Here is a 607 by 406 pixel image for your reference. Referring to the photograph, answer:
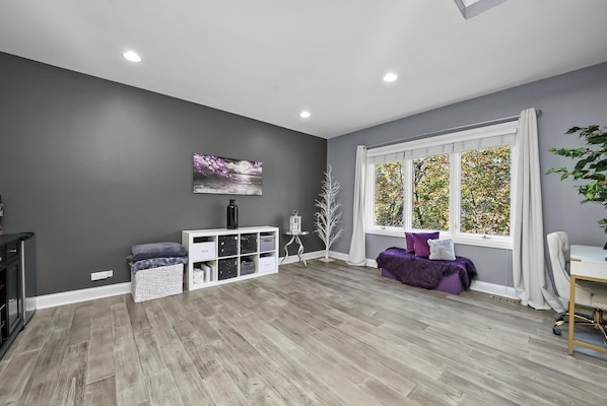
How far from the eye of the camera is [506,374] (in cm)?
173

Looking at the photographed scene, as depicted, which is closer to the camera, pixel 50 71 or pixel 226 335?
pixel 226 335

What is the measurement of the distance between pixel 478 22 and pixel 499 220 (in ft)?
8.35

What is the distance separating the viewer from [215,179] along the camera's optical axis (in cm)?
386

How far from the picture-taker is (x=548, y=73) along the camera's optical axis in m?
2.84

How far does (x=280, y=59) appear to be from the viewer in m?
2.56

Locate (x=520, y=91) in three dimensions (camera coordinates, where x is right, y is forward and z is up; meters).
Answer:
(2.74, 3.12, 1.40)

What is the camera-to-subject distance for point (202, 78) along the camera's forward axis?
294 centimetres

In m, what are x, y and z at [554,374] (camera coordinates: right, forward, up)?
(1.77, 1.74, -1.21)

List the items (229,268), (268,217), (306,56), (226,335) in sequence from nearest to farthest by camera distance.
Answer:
(226,335)
(306,56)
(229,268)
(268,217)

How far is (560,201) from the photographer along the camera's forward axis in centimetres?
286

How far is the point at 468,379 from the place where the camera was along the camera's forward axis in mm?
1674

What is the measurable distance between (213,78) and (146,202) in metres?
1.86

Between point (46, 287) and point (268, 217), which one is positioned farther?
point (268, 217)

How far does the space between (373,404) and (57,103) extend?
13.5 ft

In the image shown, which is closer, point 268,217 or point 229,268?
point 229,268

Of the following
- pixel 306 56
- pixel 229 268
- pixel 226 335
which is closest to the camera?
pixel 226 335

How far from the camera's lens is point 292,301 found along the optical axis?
9.52 ft

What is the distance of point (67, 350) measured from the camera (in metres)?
1.85

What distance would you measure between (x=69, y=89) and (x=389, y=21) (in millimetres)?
3486

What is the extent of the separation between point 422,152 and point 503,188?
1197 millimetres

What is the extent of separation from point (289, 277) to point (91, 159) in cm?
307

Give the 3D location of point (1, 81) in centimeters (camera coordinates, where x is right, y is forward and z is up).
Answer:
(-309, 240, 124)
